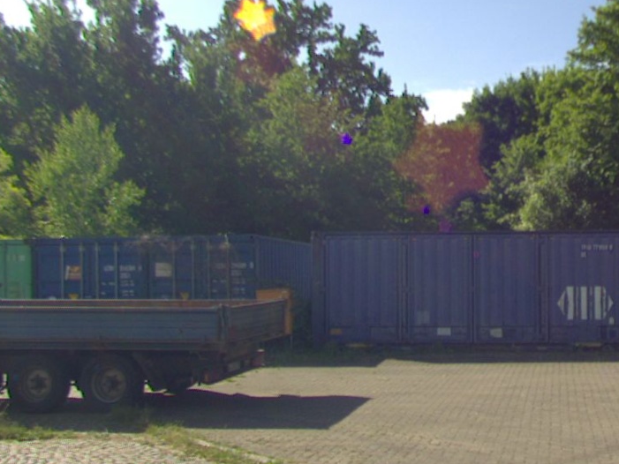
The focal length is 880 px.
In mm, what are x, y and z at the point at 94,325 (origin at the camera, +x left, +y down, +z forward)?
(2643, 1164, 11954)

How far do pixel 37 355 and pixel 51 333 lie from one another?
143 cm

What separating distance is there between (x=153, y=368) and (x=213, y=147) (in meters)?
34.4

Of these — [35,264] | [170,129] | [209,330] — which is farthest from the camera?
[170,129]

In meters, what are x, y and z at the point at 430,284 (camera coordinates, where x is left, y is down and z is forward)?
(-2.62, 1.10, 19.04)

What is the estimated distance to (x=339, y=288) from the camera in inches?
771

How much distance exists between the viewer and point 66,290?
2055 cm

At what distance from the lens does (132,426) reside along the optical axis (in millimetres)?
10941

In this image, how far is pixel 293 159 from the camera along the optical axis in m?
41.3

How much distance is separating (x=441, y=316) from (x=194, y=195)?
2234cm

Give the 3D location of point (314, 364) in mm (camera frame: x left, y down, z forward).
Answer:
(-133, 2593, 17939)

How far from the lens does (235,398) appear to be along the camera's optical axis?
13.4 meters

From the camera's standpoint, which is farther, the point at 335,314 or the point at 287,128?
the point at 287,128

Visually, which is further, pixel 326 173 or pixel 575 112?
pixel 326 173

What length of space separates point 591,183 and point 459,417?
75.6 feet

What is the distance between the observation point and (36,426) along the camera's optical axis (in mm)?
11323

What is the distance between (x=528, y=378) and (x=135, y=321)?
20.8 feet

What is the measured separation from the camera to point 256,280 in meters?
19.5

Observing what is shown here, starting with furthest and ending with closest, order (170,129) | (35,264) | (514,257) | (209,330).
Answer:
(170,129) → (35,264) → (514,257) → (209,330)

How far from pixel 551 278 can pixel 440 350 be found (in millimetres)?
2847

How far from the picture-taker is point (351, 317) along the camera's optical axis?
19.5m

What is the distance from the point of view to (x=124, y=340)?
11788mm
